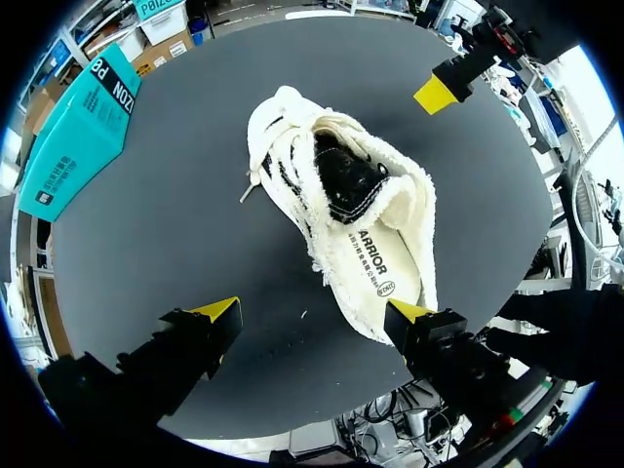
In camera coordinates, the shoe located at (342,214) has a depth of 105 mm.
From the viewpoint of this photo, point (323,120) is 123 mm away.
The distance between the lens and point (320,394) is 165 mm.
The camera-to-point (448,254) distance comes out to 199 mm.
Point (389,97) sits 240 mm from the camera.
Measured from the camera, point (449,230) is 205 mm away.
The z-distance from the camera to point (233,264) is 187 mm.
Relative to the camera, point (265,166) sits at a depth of 162 mm.
